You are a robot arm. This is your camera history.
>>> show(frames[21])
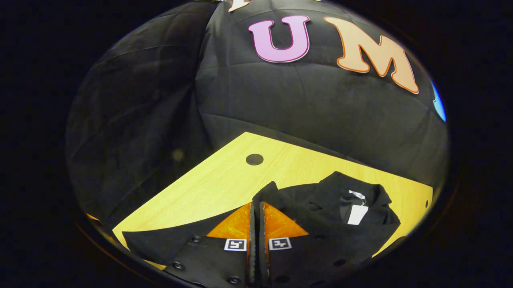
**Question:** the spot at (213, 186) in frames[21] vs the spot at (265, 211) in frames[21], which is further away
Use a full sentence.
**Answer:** Of the pair the spot at (213, 186) in frames[21] and the spot at (265, 211) in frames[21], the one farther out is the spot at (213, 186) in frames[21].

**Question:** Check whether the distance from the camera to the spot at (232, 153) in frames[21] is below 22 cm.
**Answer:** no

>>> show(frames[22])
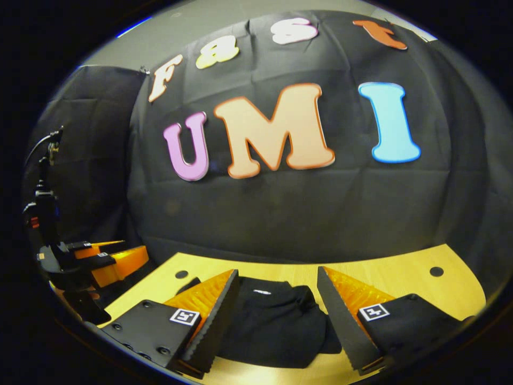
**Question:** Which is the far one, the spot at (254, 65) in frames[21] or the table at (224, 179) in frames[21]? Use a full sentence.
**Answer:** Depth comparison of the spot at (254, 65) in frames[21] and the table at (224, 179) in frames[21]: the farther is the spot at (254, 65) in frames[21].

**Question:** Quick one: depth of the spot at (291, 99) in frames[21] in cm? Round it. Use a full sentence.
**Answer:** Along the camera's viewing axis, the spot at (291, 99) in frames[21] is 45 cm out.

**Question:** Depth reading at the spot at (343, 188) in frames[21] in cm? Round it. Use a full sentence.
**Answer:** Looking through the camera, the spot at (343, 188) in frames[21] is about 25 cm away.

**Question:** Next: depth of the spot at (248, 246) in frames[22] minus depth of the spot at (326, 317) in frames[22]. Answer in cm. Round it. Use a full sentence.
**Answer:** Depth-wise, the spot at (248, 246) in frames[22] exceeds the spot at (326, 317) in frames[22] by 40 cm.

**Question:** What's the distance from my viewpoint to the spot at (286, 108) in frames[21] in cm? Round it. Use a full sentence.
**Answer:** The spot at (286, 108) in frames[21] is at a depth of 49 cm.

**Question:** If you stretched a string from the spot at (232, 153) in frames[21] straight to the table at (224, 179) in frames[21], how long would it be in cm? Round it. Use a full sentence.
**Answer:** The straight-line distance between the spot at (232, 153) in frames[21] and the table at (224, 179) in frames[21] is 12 cm.

